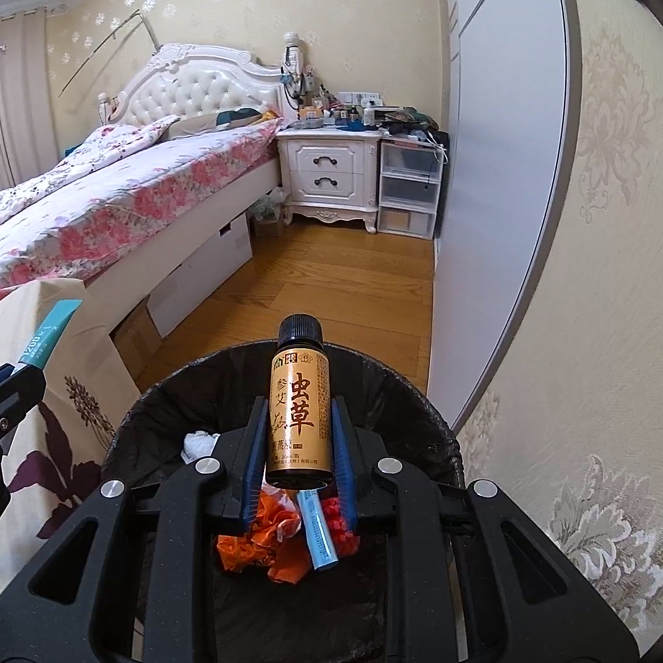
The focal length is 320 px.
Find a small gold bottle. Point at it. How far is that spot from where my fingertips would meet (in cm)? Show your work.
Where the fingertips would meet: pixel (303, 416), depth ~ 12.9 cm
Small gold bottle: pixel (298, 463), depth ~ 9.3 cm
Ahead = object depth - fingertip depth = 9.3 - 12.9 = -3.6 cm
Right of the fingertips ~ -0.2 cm
Down from the fingertips ~ 0.6 cm
Distance = sqrt(ahead**2 + right**2 + down**2) = sqrt((-3.6)**2 + (-0.2)**2 + 0.6**2) = 3.7 cm
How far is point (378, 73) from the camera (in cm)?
136.7
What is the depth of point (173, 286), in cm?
110.0
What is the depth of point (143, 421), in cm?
25.1
